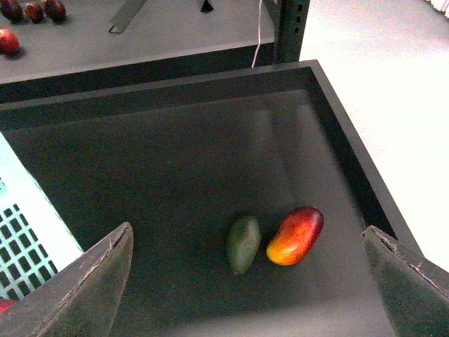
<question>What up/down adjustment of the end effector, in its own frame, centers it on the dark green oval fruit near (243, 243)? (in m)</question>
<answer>0.245 m down</answer>
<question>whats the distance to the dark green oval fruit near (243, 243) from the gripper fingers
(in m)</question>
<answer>about 0.348 m</answer>
